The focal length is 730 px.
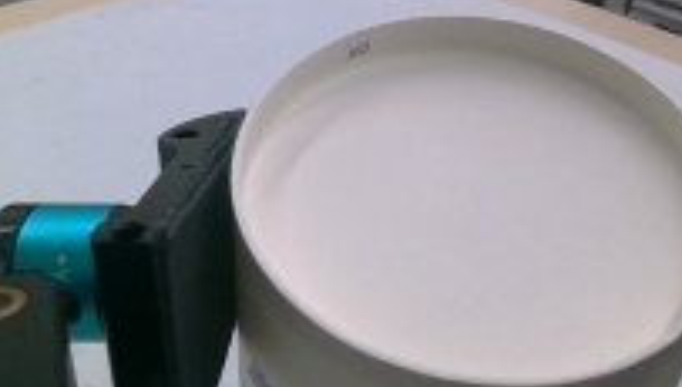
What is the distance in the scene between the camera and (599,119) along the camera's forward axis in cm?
9.6

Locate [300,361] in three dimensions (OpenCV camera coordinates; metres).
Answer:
(-0.004, 0.018, 0.079)

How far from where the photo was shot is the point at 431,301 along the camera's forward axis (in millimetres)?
79

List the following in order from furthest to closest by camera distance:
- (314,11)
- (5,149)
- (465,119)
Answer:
(314,11), (5,149), (465,119)

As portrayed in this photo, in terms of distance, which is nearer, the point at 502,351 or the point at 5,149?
the point at 502,351

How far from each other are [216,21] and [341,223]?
0.417 metres

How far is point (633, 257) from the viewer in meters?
0.082

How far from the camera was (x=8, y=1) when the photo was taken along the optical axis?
77.40 inches

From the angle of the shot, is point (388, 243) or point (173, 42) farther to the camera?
point (173, 42)

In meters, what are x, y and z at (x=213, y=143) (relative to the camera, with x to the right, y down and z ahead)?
(-0.016, -0.007, 0.095)

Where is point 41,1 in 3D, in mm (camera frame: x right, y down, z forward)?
(-209, -135, 518)

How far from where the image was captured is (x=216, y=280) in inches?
3.51

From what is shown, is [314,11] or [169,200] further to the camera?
[314,11]

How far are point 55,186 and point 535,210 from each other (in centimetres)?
27.9

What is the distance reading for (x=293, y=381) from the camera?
0.270ft

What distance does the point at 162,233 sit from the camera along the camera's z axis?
0.076 m

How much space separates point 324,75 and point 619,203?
0.042m

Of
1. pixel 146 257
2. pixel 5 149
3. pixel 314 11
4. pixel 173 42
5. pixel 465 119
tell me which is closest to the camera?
pixel 146 257

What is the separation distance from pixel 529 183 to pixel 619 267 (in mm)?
15

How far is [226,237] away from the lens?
9.2 cm

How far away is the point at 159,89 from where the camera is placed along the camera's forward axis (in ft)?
1.316

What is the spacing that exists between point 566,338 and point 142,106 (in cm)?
34.1
